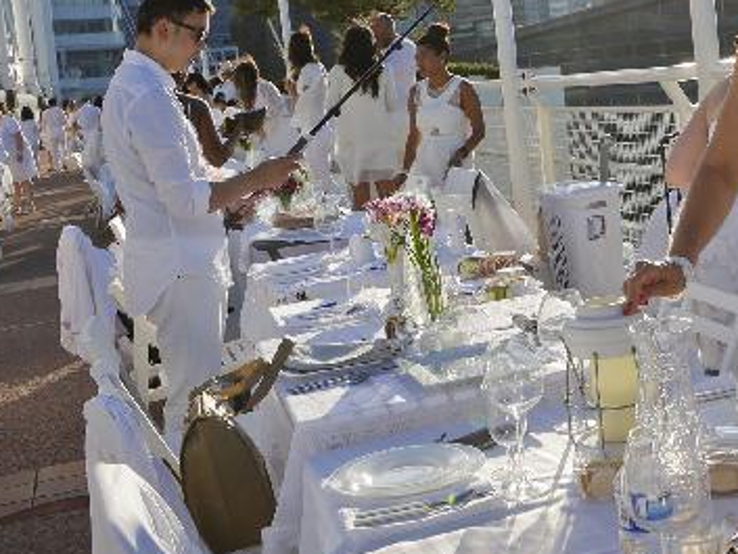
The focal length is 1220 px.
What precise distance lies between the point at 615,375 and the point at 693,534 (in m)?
0.69

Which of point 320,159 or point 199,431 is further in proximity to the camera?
point 320,159

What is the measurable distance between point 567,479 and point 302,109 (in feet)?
27.1

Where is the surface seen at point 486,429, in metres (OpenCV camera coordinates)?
(0.23, 0.30, 2.42)

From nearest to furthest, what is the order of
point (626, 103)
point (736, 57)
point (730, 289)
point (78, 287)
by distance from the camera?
1. point (736, 57)
2. point (730, 289)
3. point (78, 287)
4. point (626, 103)

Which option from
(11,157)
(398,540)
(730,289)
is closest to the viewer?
(398,540)

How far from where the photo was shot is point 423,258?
343 centimetres

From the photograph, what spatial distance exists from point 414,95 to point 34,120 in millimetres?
23145

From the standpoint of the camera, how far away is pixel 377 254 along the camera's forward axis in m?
4.74

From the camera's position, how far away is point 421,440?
250 cm

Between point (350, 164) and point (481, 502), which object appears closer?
point (481, 502)

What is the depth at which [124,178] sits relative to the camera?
13.5ft

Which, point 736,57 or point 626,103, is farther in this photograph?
point 626,103

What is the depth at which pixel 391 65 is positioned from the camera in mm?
7597

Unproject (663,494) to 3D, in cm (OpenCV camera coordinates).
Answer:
(35, 26, 143)

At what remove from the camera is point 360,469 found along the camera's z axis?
2271mm

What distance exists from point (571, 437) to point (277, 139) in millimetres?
8972

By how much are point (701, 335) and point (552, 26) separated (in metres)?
8.80

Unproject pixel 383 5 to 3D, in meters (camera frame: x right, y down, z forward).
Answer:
(0.34, -6.34, 28.13)

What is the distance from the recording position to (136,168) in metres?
4.09

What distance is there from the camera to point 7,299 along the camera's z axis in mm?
10464

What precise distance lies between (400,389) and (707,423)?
34.0 inches

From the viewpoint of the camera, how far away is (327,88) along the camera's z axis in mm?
8450
